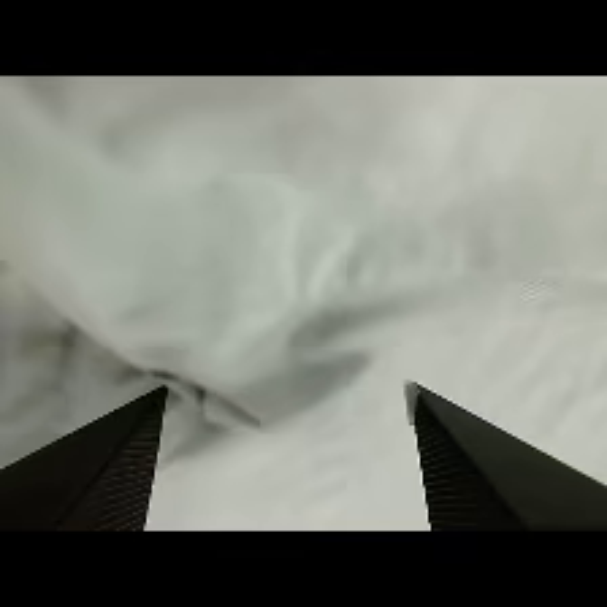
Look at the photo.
Question: Give me the range from the camera to the point at x=391, y=356.
Answer: About 9.0in

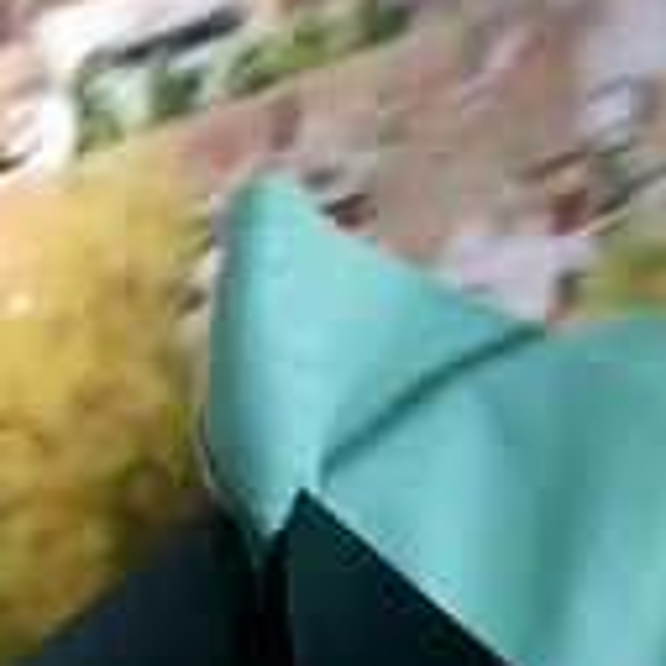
Question: Give me the range from the camera to the point at x=374, y=243.
Answer: About 10.9in

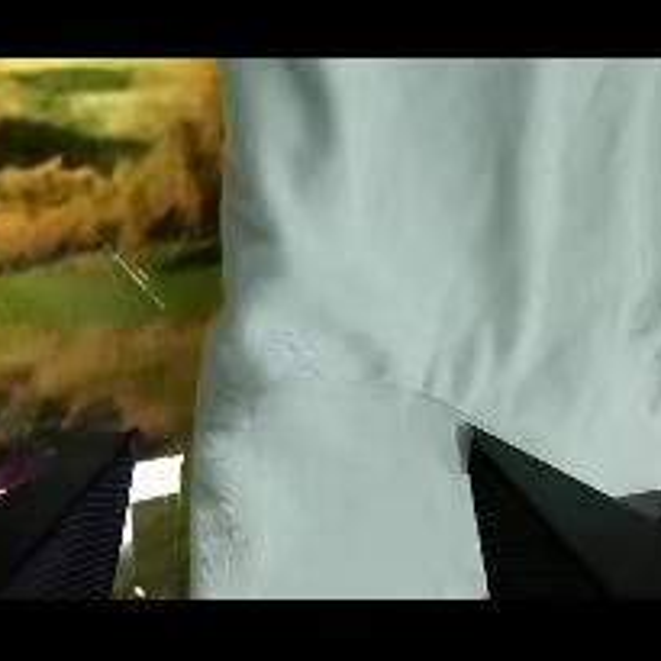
Question: Give me the range from the camera to the point at x=88, y=382.
Answer: About 7.9in

